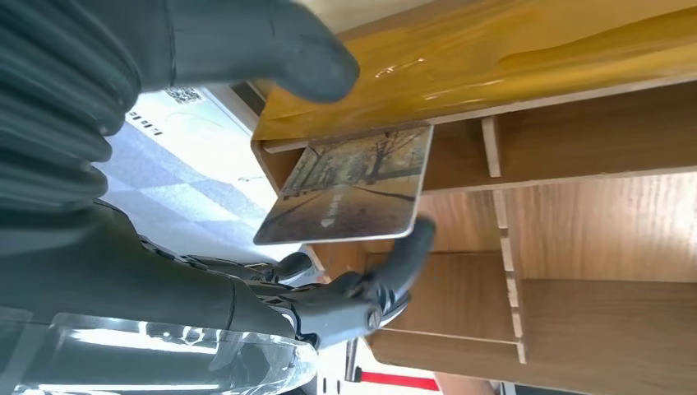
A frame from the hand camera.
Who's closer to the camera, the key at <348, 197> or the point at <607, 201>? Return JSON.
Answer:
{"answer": "key at <348, 197>"}
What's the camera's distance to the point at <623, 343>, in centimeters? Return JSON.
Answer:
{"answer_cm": 18.6}
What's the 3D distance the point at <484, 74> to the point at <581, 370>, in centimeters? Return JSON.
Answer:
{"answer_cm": 17.1}
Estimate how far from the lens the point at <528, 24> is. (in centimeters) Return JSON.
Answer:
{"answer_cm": 11.9}
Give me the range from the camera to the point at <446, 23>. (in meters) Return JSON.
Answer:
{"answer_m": 0.143}
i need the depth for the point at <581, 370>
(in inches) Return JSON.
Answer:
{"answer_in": 7.4}
